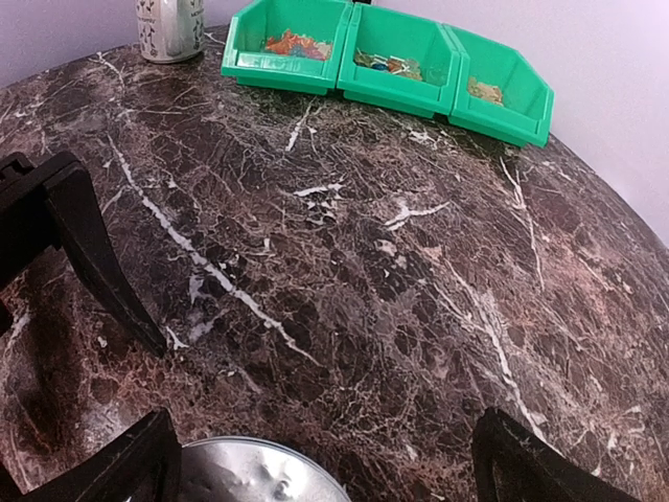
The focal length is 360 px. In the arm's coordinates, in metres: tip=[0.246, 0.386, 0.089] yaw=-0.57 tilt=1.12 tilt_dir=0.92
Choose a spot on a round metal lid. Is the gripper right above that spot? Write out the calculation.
Round metal lid: at (231, 468)
Where the gripper would land: (299, 459)
Error right in the picture ≈ -0.027 m
Error up in the picture ≈ -0.011 m
Picture right, in the arm's axes = (cos(yaw), sin(yaw)) = (cos(-0.57), sin(-0.57)) = (0.842, -0.540)
Picture up, in the arm's axes = (-sin(yaw), cos(yaw)) = (0.540, 0.842)
Move = error right × picture right + error up × picture up = -0.027 × (0.842, -0.540) + (-0.011) × (0.540, 0.842) = (-0.029, 0.005) m
New position = tip + move = (0.246, 0.386) + (-0.029, 0.005) = (0.217, 0.391) m
Length of the move = √((-0.029)² + 0.005²) = 0.029 m
Lined up (within 0.02 m)? 0.029 ≥ 0.02, so no
